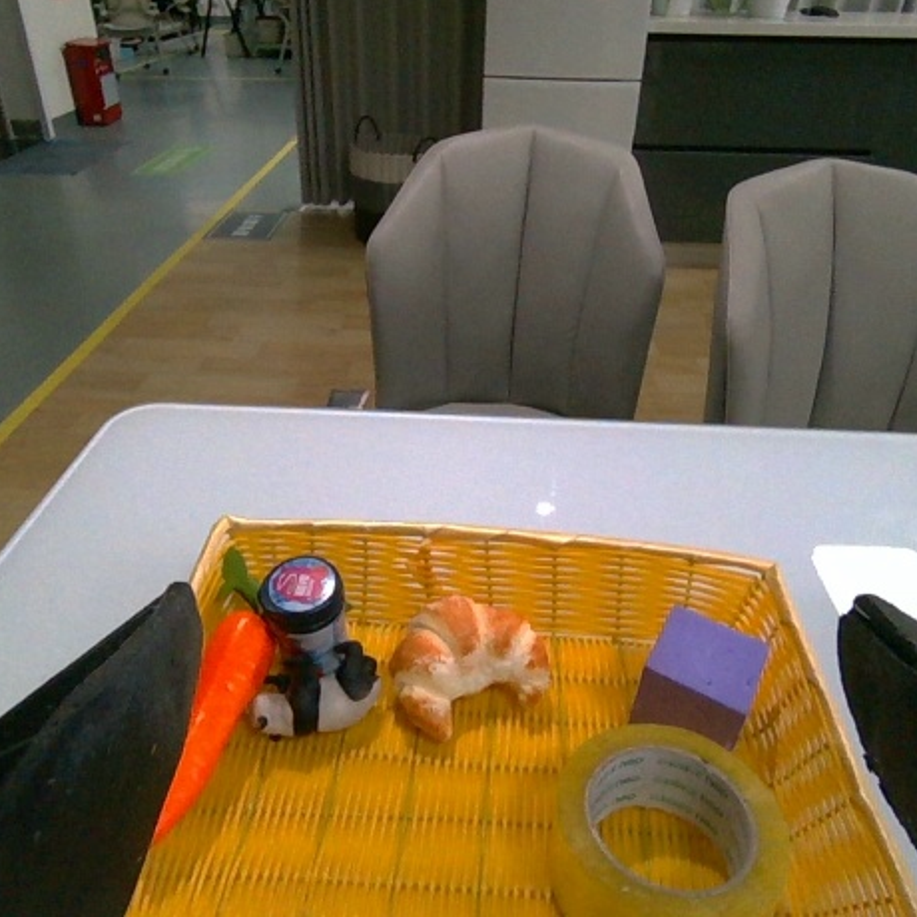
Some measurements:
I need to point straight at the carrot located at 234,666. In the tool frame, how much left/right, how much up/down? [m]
0.124 m left, 0.261 m down.

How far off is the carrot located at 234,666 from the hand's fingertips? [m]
0.382 m.

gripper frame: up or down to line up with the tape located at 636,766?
Down.

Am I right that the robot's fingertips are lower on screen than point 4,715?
No.

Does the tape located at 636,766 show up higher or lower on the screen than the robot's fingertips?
Lower.

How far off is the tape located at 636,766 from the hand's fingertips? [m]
0.359 m.

